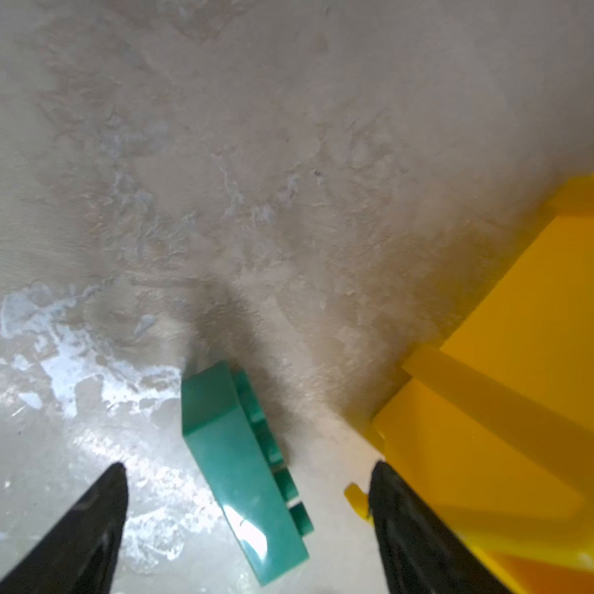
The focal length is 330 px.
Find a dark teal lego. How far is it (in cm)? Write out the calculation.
Pixel: (225, 429)
Edge pixels: (210, 487), (281, 455)
Apparent span = sqrt((281 - 210)^2 + (487 - 455)^2) = 78 px
Actual span: about 2.4 cm
Distance = focal length * actual span / apparent span = 330 * 2.4 / 78 = 10.2 cm
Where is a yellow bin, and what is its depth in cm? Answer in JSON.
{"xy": [552, 425], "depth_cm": 8.8}
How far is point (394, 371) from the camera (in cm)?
14.6
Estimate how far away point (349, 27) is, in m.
0.117
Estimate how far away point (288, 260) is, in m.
0.128
